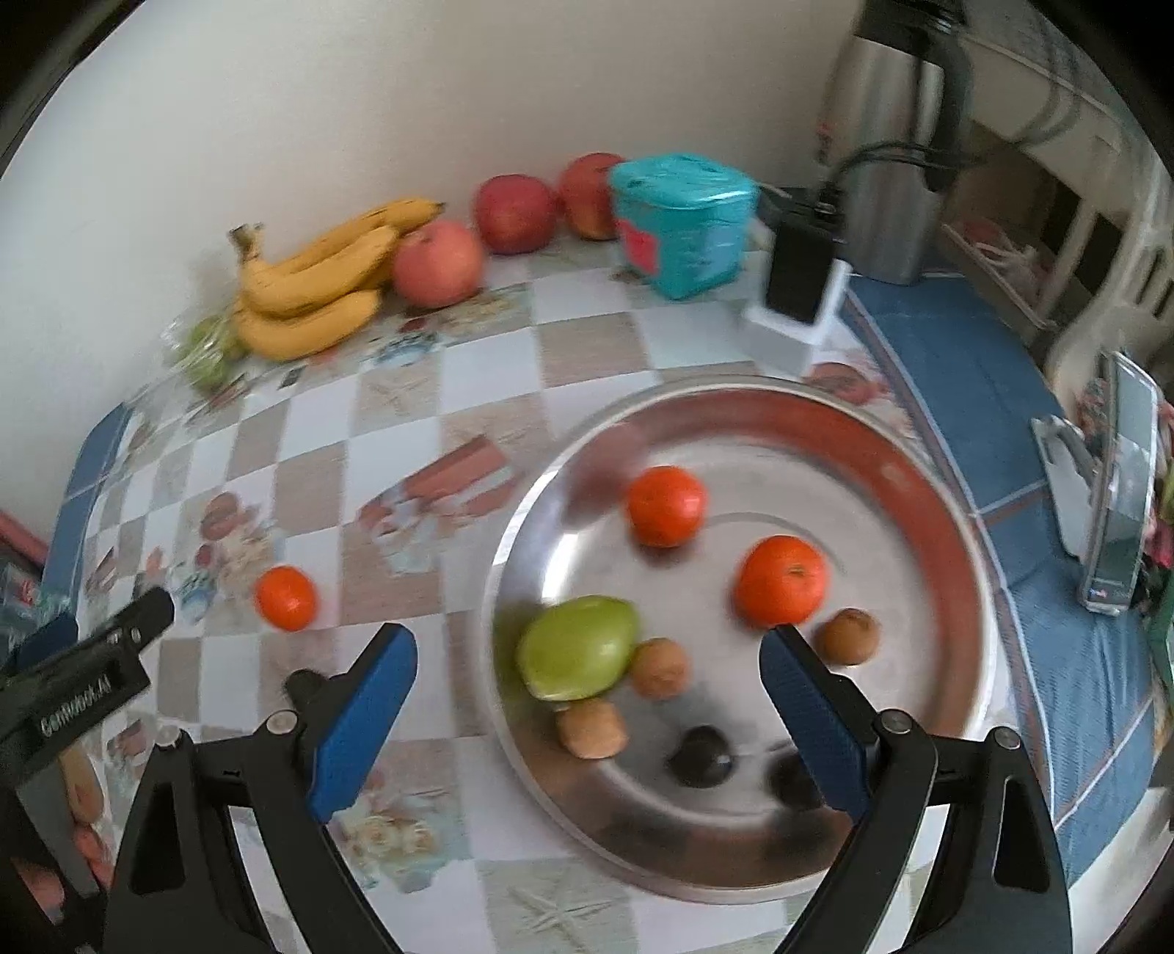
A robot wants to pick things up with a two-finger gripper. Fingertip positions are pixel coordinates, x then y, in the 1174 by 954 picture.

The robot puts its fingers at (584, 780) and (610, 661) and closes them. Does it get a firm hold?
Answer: No

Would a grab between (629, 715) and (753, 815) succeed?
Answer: No

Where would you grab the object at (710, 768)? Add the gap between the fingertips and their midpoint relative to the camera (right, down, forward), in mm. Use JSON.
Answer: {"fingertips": [[665, 801], [738, 713]], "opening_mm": 48, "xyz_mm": [49, 105, 162]}

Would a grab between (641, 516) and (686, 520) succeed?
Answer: No

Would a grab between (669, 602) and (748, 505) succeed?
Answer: No

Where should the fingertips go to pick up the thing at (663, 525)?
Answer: [[605, 512], [723, 523]]

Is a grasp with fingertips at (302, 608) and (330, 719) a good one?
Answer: No

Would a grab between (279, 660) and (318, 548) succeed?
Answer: Yes

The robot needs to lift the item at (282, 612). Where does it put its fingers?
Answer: [[283, 651], [314, 558]]

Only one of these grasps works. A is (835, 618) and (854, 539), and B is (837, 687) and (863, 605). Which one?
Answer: B

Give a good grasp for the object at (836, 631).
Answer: [[826, 592], [857, 688]]

